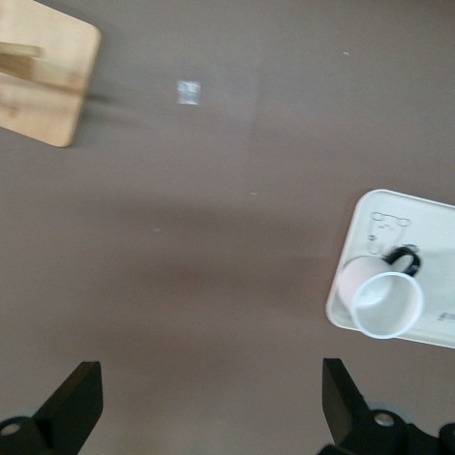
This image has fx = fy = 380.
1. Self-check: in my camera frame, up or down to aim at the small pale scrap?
up
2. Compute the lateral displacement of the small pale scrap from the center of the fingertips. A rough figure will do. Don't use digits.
left two inches
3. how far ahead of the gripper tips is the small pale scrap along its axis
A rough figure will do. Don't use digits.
fourteen inches
